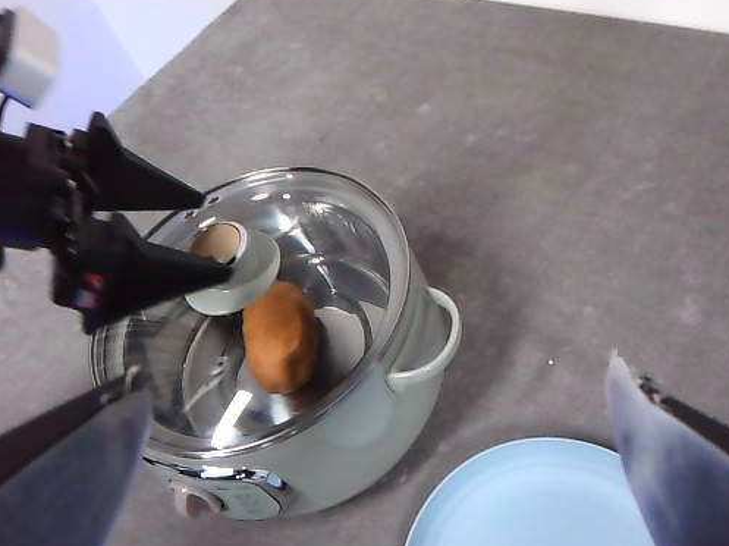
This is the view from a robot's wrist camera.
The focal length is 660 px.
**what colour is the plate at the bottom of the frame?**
The plate is light blue.

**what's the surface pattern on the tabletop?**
mottled, like concrete

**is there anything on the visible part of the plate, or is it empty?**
The part of the plate in view is empty.

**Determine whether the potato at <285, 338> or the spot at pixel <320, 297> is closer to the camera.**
the potato at <285, 338>

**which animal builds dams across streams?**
Beavers build dams across streams.

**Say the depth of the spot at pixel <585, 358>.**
~51.8 cm

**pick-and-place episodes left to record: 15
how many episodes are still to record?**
15 episodes

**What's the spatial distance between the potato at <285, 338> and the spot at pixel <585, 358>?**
~23.5 cm

